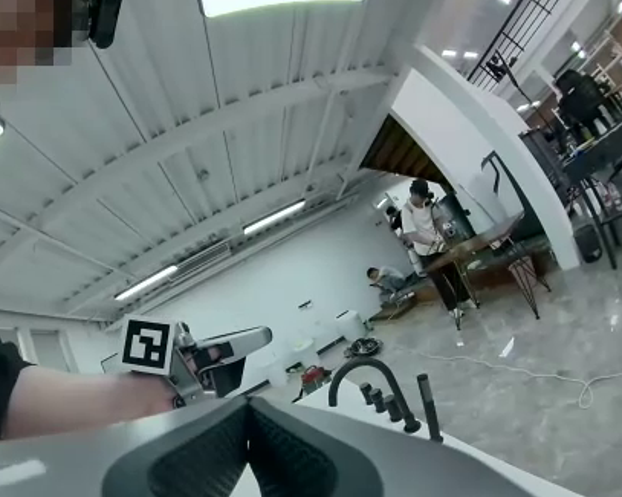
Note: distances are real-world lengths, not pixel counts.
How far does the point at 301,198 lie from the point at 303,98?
91.65 inches

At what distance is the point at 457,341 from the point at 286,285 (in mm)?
3225

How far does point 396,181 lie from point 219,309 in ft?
17.119

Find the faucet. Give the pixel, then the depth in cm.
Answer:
(390, 384), 63.6 cm

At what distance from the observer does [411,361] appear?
88.36 inches

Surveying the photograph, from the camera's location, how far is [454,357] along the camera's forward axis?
1867 mm

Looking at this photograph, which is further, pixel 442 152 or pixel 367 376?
pixel 442 152

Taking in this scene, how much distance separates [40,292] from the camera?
1.796 metres

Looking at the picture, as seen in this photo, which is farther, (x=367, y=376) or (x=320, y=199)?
(x=320, y=199)

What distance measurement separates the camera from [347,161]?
4.221 m

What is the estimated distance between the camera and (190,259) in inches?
142.64

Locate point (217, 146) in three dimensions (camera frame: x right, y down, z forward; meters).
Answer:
(-0.965, -1.154, 2.312)

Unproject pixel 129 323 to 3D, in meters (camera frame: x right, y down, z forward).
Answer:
(-0.210, 0.084, 0.204)

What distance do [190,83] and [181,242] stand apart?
2.329 meters

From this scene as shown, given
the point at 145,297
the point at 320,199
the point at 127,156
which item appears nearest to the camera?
the point at 127,156

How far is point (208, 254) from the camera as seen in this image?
3.859 meters

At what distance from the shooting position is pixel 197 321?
390.2 cm

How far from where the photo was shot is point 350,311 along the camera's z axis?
4.536m
